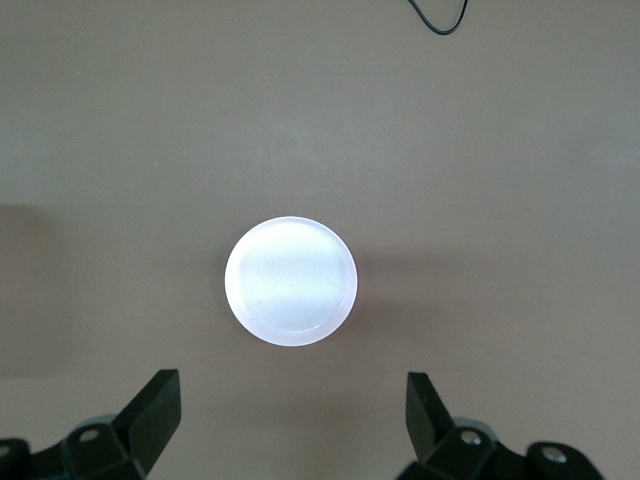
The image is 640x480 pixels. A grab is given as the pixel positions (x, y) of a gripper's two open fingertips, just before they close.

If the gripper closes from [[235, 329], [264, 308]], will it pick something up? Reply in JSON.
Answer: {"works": true}

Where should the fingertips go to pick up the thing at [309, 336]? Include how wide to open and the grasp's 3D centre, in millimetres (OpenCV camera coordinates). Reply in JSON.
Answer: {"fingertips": [[327, 290], [365, 293]], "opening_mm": 55, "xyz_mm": [34, 72, 557]}

